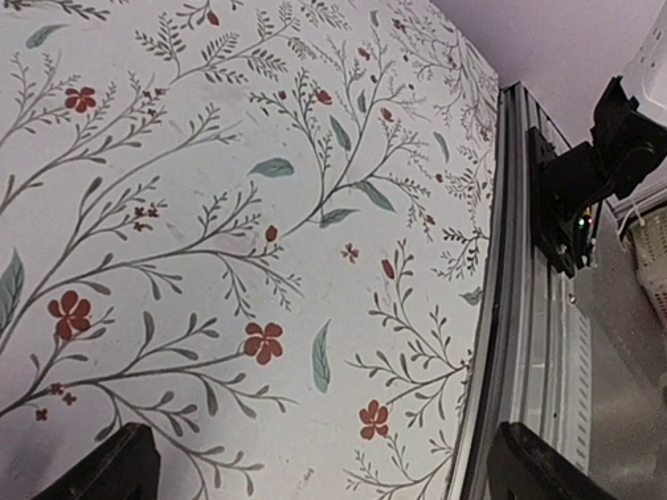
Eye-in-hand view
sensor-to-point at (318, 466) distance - 0.164 m.
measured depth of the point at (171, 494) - 0.126 m.
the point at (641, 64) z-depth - 0.308 m.
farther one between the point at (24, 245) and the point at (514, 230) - The point at (514, 230).
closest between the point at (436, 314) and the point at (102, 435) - The point at (102, 435).
